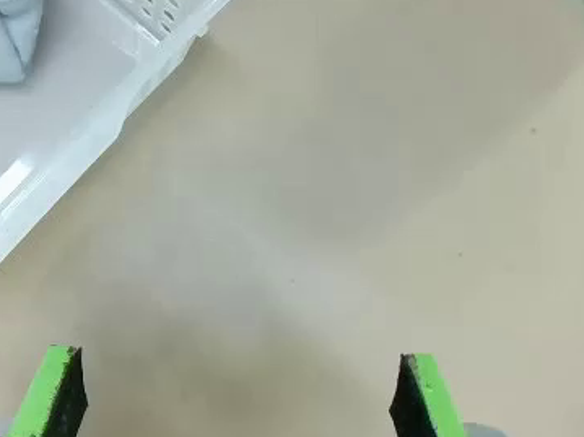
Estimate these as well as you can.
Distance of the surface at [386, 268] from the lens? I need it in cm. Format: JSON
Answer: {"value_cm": 27.8}
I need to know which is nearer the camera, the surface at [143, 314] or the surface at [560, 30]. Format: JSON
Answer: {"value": "surface at [143, 314]"}
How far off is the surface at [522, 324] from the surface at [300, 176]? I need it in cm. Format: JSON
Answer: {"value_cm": 14.5}
